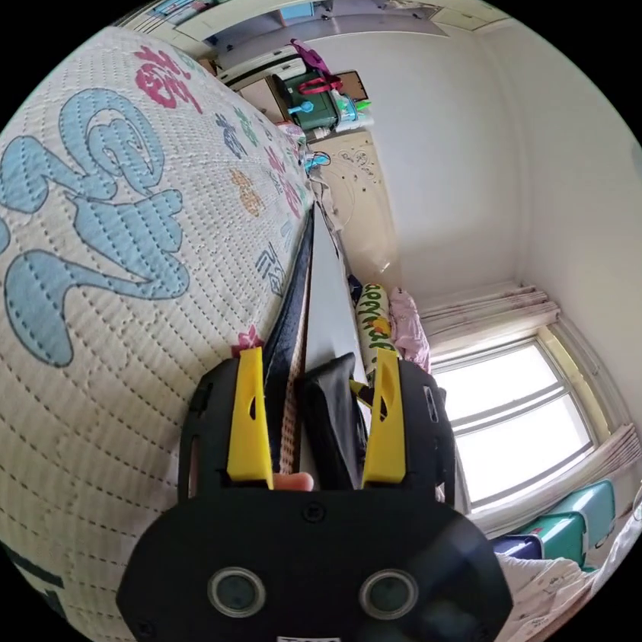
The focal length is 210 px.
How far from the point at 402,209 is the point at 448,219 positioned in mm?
629

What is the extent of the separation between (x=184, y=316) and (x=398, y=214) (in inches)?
111.77

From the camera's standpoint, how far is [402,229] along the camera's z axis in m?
2.53

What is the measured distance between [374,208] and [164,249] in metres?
2.65

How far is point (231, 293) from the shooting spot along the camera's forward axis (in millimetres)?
207

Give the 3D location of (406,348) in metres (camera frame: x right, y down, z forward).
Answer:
(0.775, 0.236, 1.842)

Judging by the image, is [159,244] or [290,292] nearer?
[159,244]

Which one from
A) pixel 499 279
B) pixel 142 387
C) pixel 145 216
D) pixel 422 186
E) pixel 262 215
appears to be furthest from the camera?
pixel 499 279

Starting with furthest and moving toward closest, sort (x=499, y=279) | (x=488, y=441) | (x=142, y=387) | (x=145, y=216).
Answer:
(x=499, y=279)
(x=488, y=441)
(x=145, y=216)
(x=142, y=387)

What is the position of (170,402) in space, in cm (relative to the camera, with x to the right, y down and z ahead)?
(-9.2, 4.7, 10.5)

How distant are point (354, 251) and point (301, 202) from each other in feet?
6.34

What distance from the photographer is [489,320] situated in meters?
2.34

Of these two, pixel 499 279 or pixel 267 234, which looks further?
pixel 499 279

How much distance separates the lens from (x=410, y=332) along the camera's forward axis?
1.90 meters

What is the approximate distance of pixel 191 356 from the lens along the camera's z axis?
135 millimetres

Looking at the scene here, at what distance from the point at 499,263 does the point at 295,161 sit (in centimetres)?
316.9

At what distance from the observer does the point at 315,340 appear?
0.38 m

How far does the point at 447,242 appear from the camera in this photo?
253.2 cm

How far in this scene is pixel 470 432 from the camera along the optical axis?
1752 mm

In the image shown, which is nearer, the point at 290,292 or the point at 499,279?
the point at 290,292

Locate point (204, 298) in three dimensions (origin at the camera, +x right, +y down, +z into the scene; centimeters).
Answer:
(-9.8, -2.0, 16.5)

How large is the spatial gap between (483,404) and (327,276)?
2.43 metres

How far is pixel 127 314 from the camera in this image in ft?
0.30
